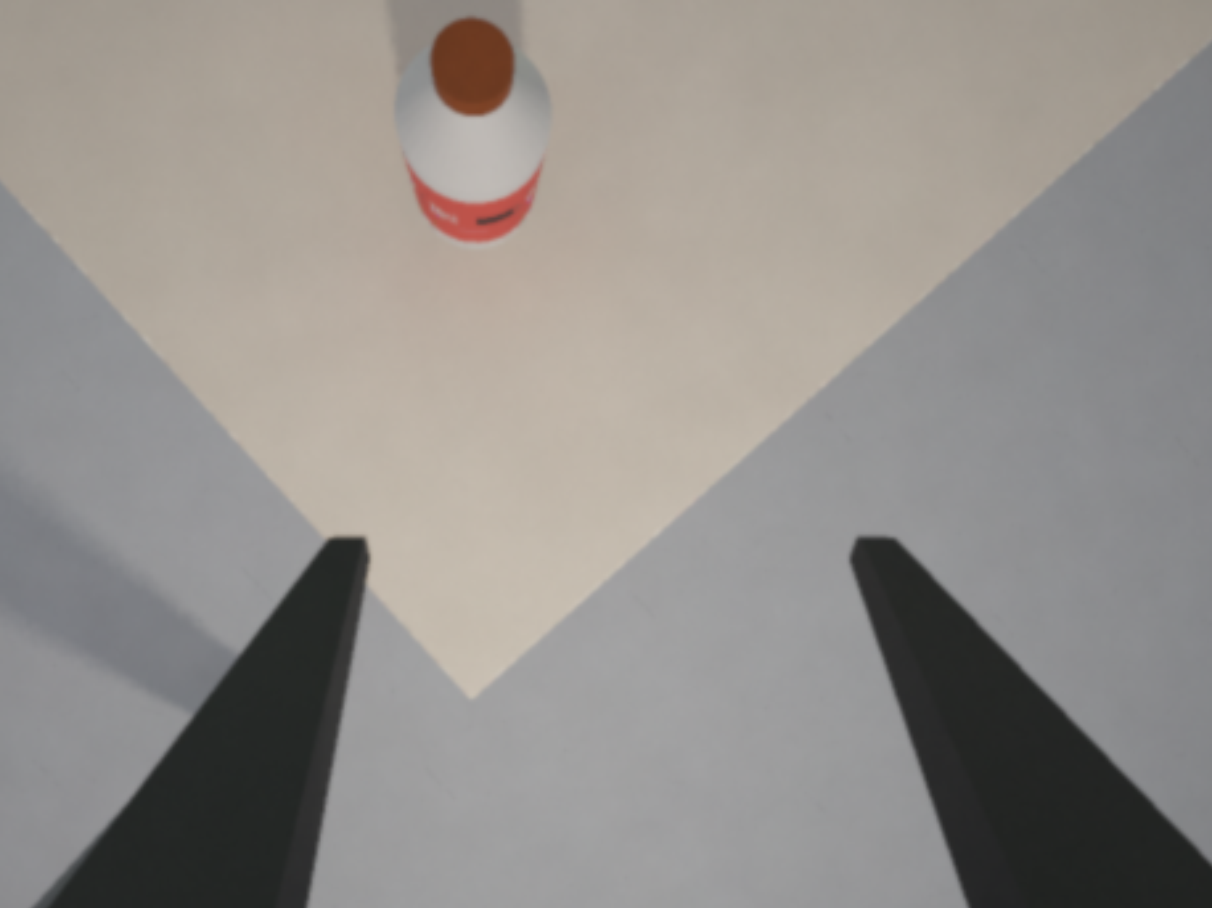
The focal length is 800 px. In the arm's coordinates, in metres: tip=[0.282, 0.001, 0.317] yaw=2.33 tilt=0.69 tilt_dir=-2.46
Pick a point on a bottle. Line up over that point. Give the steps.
Bottle: pixel (472, 133)
Where the gripper would land, going straight down: (510, 445)
Gap right in the picture ~ -0.020 m
Gap up in the picture ~ 0.125 m
Picture right, in the arm's axes = (cos(yaw), sin(yaw)) = (cos(2.33), sin(2.33)) = (-0.688, 0.725)
Picture up, in the arm's axes = (-sin(yaw), cos(yaw)) = (-0.725, -0.688)
Move = gap right * picture right + gap up * picture up = -0.020 * (-0.688, 0.725) + 0.125 * (-0.725, -0.688) = (-0.077, -0.100) m
Target = tip + move = (0.282, 0.001) + (-0.077, -0.100) = (0.205, -0.099) m
Distance to move = sqrt((-0.077)**2 + (-0.100)**2) = 0.126 m
Lined up before the move (within 0.02 m)? 0.126 >= 0.02, so no
